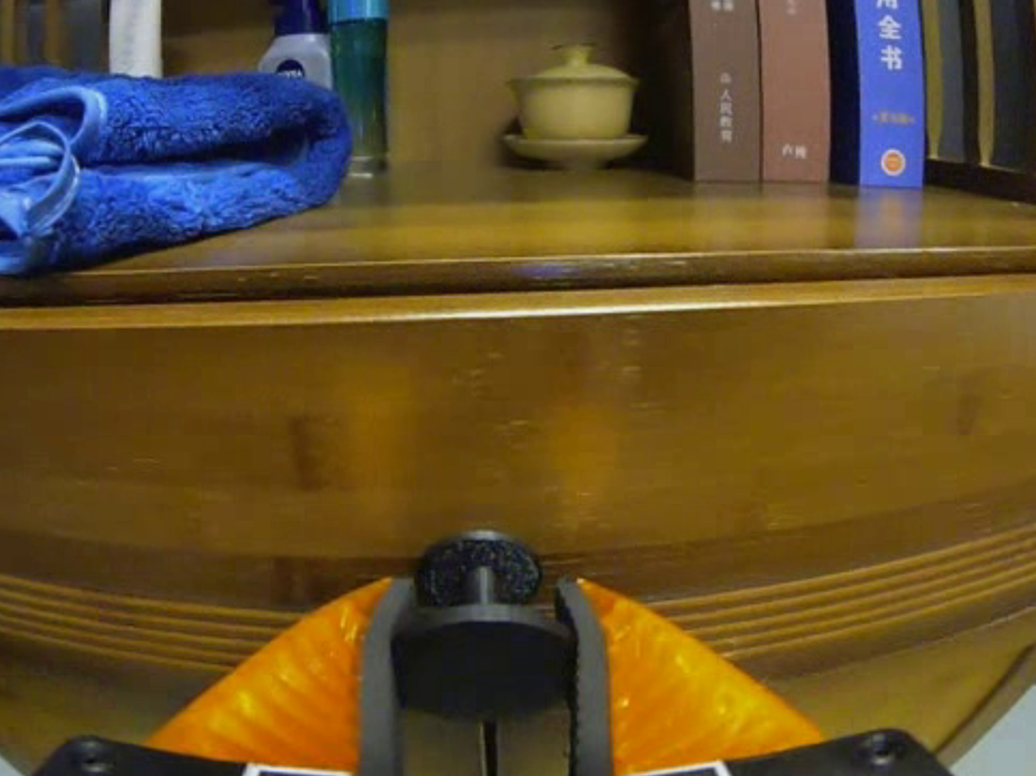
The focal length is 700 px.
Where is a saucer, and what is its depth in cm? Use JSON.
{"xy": [575, 157], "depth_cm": 39.4}
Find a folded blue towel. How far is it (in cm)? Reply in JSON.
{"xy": [71, 161], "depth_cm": 14.0}
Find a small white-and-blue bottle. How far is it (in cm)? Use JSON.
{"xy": [297, 39], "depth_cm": 40.9}
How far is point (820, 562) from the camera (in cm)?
15.0
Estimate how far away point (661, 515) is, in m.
0.14
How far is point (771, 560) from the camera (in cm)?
14.9
